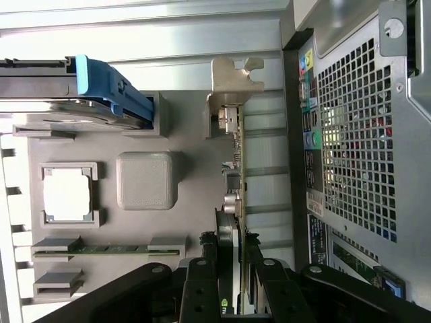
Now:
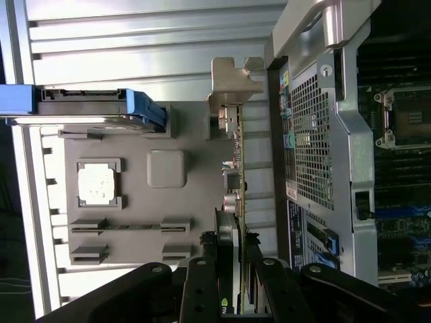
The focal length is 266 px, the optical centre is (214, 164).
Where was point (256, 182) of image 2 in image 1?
[266, 190]
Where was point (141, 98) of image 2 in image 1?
[104, 73]
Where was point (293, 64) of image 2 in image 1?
[320, 39]
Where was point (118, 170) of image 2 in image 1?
[95, 177]
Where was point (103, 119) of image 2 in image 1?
[48, 105]
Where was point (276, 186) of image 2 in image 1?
[293, 196]
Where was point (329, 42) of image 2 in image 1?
out of view
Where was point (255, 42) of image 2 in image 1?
[267, 16]
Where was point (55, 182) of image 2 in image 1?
[19, 192]
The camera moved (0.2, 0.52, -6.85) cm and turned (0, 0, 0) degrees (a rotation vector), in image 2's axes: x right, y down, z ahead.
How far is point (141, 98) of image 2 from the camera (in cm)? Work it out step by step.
Match in image 1: (104, 73)
Lens distortion: small
Corrected for the turn = (104, 73) rotated by (0, 0, 0) degrees = (104, 73)
Shift in x = 104 − 141 = -37 px
Pixels from centre = 104 − 214 = -110 px
Depth = (focal length × move right − pixels from centre × move ahead) / shift = (266 × 0.2 − (-110) × (-6.85)) / (-37) = (53.2 − 753.5) / (-37) = -700.3 / (-37) = 18.9 cm
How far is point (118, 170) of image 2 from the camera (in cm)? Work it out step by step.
Match in image 1: (95, 177)
Lens distortion: small
Corrected for the turn = (95, 177) rotated by (0, 0, 0) degrees = (95, 177)
Shift in x = 95 − 118 = -23 px
Pixels from centre = 95 − 214 = -119 px
Depth = (focal length × move right − pixels from centre × move ahead) / shift = (266 × 0.2 − (-119) × (-6.85)) / (-23) = (53.2 − 815.15) / (-23) = -761.95 / (-23) = 33.1 cm
